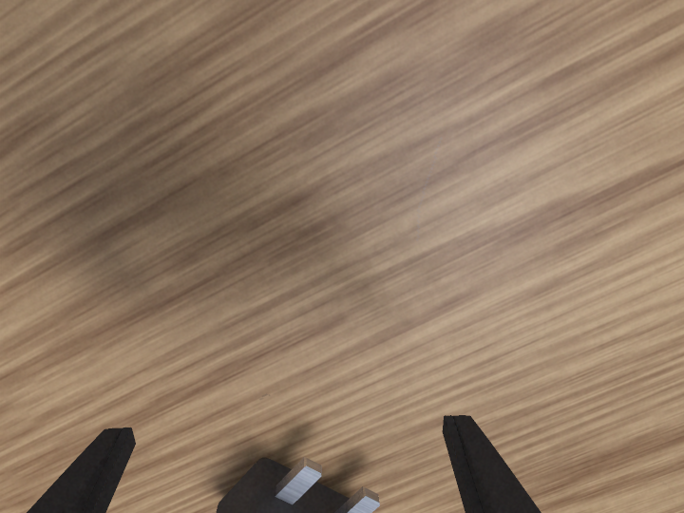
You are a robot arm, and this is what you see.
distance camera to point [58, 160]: 120 millimetres.
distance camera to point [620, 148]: 123 millimetres.
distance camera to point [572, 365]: 152 millimetres.
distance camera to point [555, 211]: 130 millimetres.
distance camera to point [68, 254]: 130 millimetres.
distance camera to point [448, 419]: 109 millimetres.
